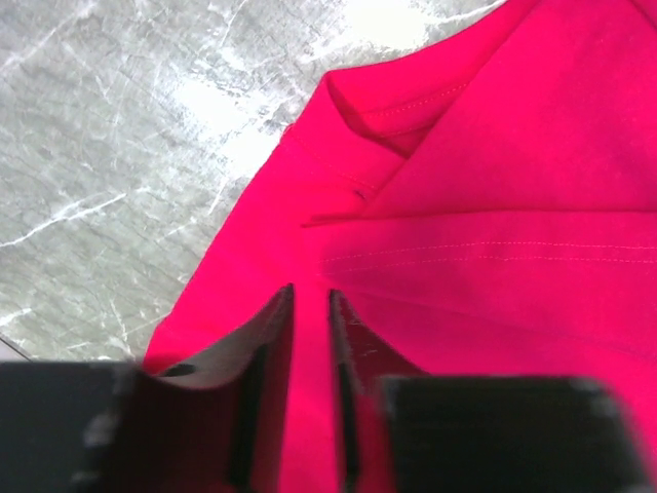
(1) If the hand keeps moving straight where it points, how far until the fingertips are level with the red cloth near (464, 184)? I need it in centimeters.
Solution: 4.4
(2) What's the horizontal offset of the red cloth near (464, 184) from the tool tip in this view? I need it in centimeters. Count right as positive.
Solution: +6.2
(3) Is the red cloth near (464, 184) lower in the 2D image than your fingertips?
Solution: no
